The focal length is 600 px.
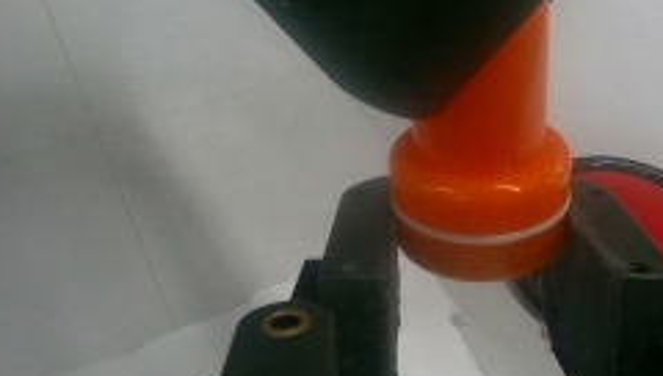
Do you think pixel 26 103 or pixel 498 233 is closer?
pixel 498 233

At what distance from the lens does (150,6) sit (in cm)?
29.2

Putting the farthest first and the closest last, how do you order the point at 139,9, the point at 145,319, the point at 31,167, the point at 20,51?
the point at 139,9 > the point at 20,51 > the point at 31,167 > the point at 145,319

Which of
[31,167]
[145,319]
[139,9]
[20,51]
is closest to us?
[145,319]

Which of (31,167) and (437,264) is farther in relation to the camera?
(31,167)

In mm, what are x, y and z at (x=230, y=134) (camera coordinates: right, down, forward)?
(-36, -20, 227)

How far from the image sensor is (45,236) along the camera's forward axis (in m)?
0.197

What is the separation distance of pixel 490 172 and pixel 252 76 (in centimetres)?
19.2

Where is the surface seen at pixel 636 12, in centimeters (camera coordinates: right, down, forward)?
(15.3, -8.8, 28.2)

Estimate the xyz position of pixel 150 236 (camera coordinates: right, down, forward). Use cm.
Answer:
(-5.5, 1.5, 19.5)

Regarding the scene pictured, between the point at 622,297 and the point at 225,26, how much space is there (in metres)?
0.244

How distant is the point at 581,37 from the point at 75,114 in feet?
0.710

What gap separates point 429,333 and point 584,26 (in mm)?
187

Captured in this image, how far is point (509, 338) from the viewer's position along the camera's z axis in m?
0.161

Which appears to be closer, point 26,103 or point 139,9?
point 26,103

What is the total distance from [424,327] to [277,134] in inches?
3.77

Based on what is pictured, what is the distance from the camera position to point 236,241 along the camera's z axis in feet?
0.627

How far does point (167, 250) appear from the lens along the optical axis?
19.0cm

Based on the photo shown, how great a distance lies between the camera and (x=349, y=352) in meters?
0.072

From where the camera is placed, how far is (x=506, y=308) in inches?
6.62

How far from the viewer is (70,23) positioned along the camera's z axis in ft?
0.927

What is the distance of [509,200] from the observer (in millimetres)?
72
